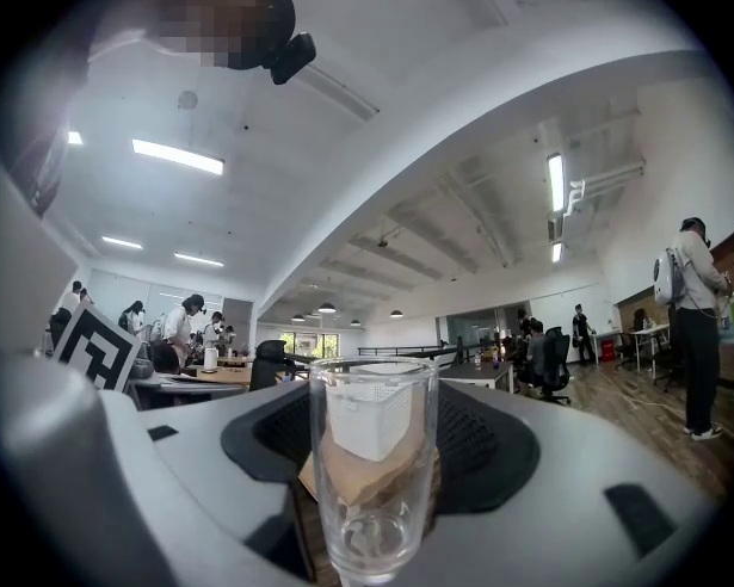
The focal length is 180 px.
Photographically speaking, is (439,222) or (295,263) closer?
(295,263)

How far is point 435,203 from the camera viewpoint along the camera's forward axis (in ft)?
10.261

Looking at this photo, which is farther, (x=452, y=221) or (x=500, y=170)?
(x=452, y=221)

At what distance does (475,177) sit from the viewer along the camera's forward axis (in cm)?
230.1

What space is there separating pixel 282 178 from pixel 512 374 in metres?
4.715

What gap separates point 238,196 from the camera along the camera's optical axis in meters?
2.817

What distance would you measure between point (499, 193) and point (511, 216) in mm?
838

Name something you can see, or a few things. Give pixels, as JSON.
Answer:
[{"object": "clear stemmed glass", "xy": [374, 504]}]

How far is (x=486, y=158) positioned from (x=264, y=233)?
4755 millimetres

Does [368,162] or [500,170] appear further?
[500,170]

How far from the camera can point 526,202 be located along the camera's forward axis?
2528mm

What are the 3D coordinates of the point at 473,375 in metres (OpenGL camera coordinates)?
(1.174, -0.913, -1.728)

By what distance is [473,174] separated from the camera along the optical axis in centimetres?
226.6

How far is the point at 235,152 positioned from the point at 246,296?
4.073 meters

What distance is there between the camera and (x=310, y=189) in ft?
9.390

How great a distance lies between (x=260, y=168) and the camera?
234.2 centimetres

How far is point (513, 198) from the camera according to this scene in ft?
8.334

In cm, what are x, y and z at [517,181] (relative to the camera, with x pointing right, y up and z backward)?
(248.8, 187.4, -217.5)
